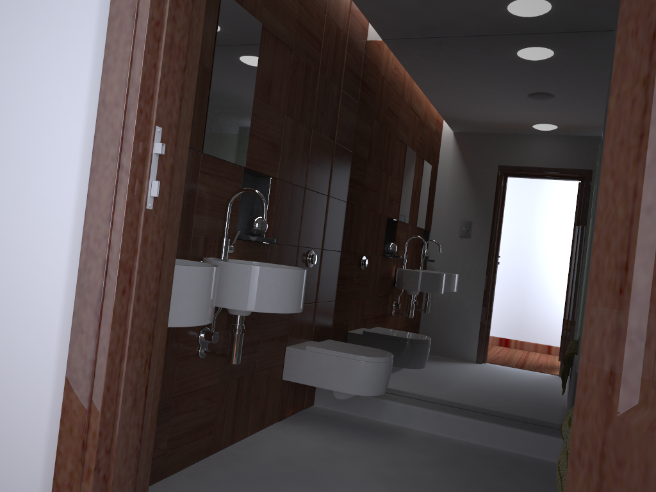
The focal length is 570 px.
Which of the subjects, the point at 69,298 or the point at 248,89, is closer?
the point at 69,298

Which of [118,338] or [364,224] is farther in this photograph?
[364,224]

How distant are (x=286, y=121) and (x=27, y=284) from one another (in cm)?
191

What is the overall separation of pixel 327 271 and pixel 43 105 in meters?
2.48

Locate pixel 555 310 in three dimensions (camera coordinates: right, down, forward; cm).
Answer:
(125, 35, 312)

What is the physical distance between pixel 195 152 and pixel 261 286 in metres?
0.57

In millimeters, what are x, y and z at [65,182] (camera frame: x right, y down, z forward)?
(-473, -115, 1023)

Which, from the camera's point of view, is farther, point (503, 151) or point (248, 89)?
point (503, 151)

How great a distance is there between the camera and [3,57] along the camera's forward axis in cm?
110

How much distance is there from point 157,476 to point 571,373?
7.16 feet

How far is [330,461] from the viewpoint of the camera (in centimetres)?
258

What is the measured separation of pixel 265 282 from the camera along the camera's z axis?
2.06 metres

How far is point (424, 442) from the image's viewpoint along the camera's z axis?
300cm

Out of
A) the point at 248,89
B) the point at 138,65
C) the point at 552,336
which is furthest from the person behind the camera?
the point at 552,336

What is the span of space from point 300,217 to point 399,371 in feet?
3.79

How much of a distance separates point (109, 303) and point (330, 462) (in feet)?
6.32

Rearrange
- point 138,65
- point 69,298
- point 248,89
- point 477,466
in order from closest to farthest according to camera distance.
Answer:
1. point 138,65
2. point 69,298
3. point 248,89
4. point 477,466

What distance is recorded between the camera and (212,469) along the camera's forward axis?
234 cm

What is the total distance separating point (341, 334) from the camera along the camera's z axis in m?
3.60

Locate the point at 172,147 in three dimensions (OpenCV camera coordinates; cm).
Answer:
(-27, -17, 98)

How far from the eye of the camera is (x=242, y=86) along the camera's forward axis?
2401 millimetres

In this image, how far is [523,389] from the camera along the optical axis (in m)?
3.17

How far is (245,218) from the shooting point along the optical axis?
9.05ft
